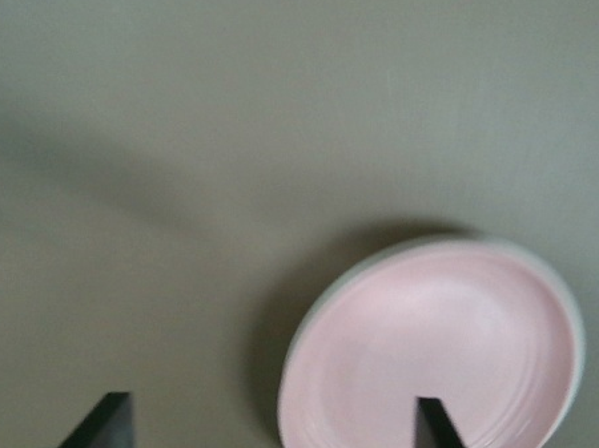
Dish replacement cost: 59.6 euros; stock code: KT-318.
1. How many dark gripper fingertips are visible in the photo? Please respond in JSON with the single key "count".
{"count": 2}
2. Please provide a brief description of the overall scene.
A pale pink, round, plate-like dish rests on a plain greyish surface, towards the lower right of the view. Two dark gripper fingertips appear at the bottom edge, and soft shadows fall across the surface. The image is somewhat blurry.
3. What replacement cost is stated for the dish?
59.6 euros
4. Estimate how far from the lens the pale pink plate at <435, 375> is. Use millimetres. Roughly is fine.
330mm
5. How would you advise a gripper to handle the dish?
It should grasp the dish gently by its rim and keep it level while lifting.
